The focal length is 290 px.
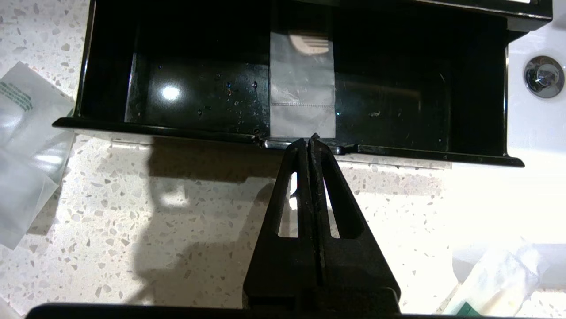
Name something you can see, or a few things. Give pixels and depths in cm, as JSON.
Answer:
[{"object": "glossy black plastic drawer-style box", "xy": [227, 103], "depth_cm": 16.9}, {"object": "speckled cream stone worktop", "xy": [132, 231], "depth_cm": 16.8}]

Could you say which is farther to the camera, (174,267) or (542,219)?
(542,219)

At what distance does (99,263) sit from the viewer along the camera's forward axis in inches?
6.48

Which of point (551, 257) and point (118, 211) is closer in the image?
point (118, 211)

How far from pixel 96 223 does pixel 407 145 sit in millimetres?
190

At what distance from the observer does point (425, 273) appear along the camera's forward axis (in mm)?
183

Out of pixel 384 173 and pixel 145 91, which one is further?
pixel 384 173

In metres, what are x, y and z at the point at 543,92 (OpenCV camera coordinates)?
(0.336, -0.088, 0.365)

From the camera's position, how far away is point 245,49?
0.172 m

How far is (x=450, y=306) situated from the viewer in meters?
0.178

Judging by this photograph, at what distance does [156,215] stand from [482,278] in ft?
0.675

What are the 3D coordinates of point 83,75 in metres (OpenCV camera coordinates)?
(-0.087, -0.038, 0.126)

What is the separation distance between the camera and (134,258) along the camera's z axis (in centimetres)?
16.7

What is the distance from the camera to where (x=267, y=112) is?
17.0cm

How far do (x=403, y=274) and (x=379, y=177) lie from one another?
64mm

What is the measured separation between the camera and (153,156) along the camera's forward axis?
0.173 metres

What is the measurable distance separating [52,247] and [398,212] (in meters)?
0.207

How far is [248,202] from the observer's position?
0.578 feet
